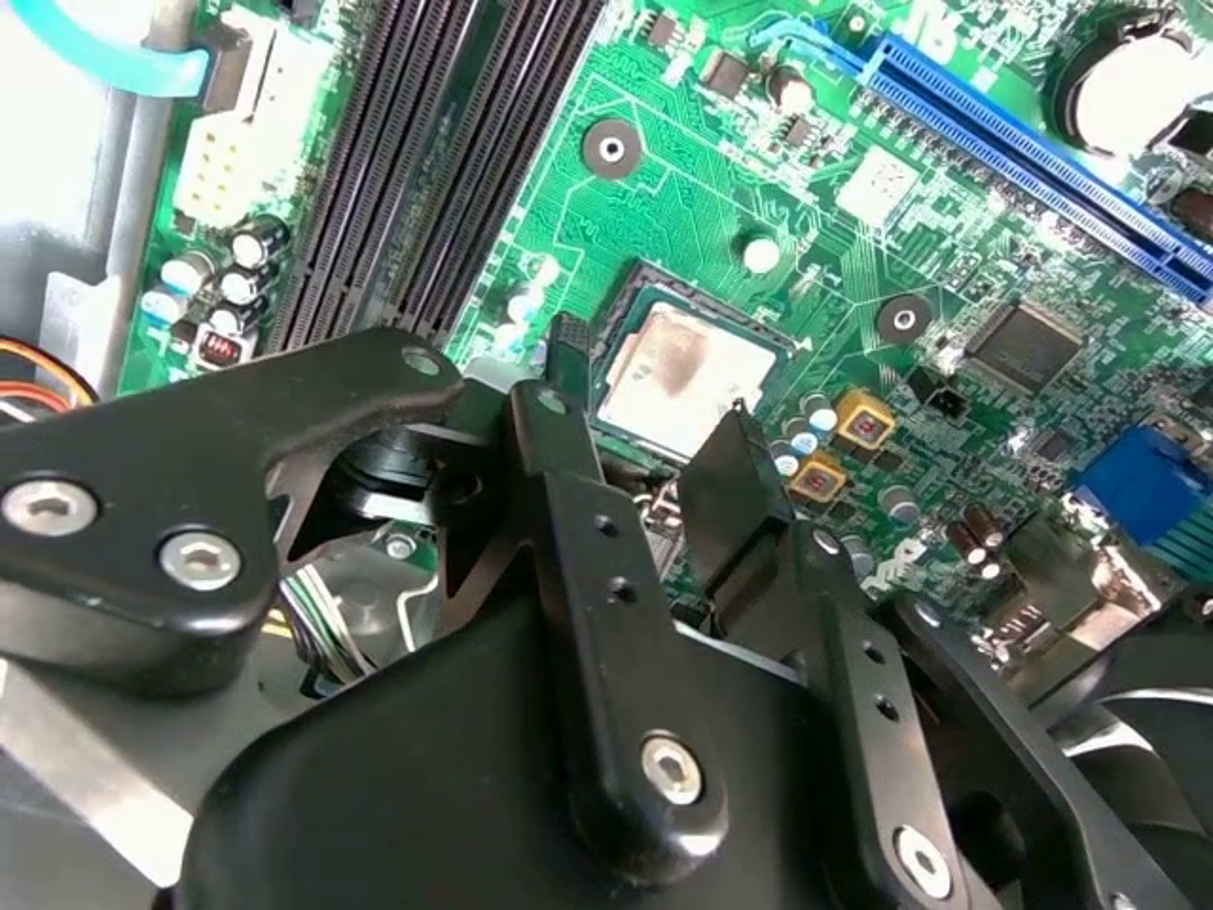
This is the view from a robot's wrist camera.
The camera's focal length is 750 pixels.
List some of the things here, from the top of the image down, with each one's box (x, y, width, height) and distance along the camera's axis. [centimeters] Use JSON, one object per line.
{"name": "blue cable", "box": [11, 0, 199, 99], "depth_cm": 11.1}
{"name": "green motherboard", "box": [254, 0, 959, 609], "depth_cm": 15.5}
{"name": "black RAM slot", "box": [396, 0, 209, 339], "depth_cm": 16.4}
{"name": "black square microchip", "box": [648, 13, 29, 34], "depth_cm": 13.9}
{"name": "blue PCI slot", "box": [751, 17, 462, 286], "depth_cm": 13.4}
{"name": "black square microchip", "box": [707, 51, 44, 48], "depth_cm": 14.2}
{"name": "cylindrical capacitor", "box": [766, 64, 49, 52], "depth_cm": 13.4}
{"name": "cylindrical capacitor", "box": [229, 214, 61, 55], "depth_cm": 15.1}
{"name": "cylindrical capacitor", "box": [159, 250, 55, 48], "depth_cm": 15.8}
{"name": "cylindrical capacitor", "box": [218, 264, 61, 41], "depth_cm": 15.5}
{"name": "cylindrical capacitor", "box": [140, 284, 50, 40], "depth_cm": 16.2}
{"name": "cylindrical capacitor", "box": [208, 298, 59, 39], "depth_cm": 16.0}
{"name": "silver CPU chip", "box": [597, 303, 180, 156], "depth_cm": 17.2}
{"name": "black square microchip", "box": [967, 305, 115, 89], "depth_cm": 17.1}
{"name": "cylindrical capacitor", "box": [802, 392, 36, 40], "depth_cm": 17.4}
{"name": "cylindrical capacitor", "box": [769, 440, 31, 38], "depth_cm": 18.1}
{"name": "cylindrical capacitor", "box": [879, 485, 44, 40], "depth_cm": 18.8}
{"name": "cylindrical capacitor", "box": [963, 502, 43, 48], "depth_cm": 19.1}
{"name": "cylindrical capacitor", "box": [946, 521, 41, 46], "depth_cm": 19.5}
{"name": "cylindrical capacitor", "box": [842, 535, 34, 45], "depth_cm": 20.1}

